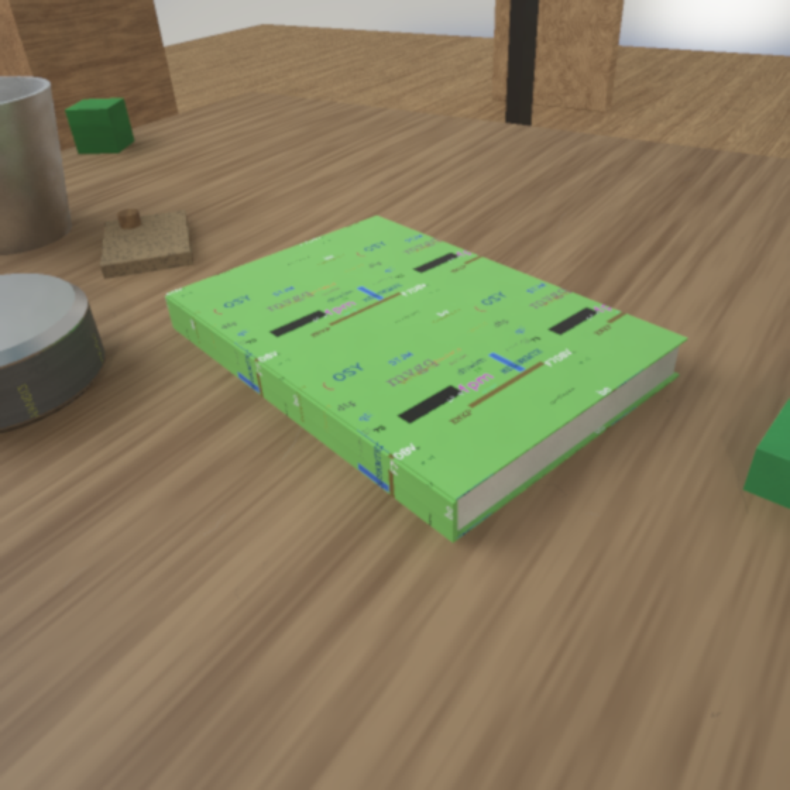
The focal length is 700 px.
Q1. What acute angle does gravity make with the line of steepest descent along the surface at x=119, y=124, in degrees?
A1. 1 deg

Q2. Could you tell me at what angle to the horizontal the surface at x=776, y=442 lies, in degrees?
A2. 0 deg

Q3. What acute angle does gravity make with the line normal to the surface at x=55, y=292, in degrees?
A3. 0 deg

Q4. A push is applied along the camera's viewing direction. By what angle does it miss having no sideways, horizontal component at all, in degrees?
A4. 54 deg

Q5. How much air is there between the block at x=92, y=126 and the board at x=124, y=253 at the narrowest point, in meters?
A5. 0.18 m

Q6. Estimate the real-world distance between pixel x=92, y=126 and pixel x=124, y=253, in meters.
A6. 0.25 m

